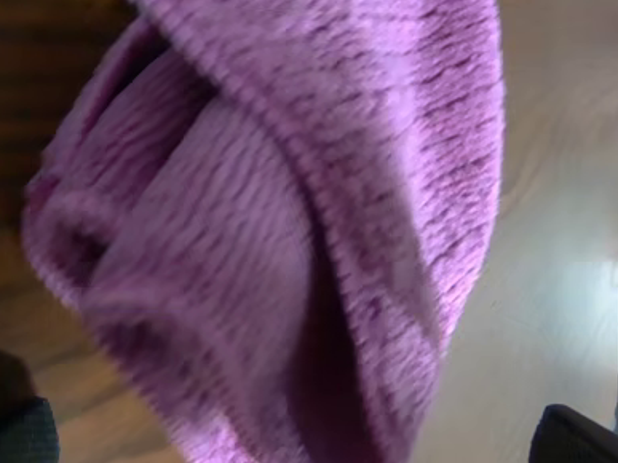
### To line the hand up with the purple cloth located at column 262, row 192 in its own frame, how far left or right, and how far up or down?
You'd move 0.1 in to the left and 1.7 in up.

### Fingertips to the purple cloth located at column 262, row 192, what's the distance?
It's 1.7 in.

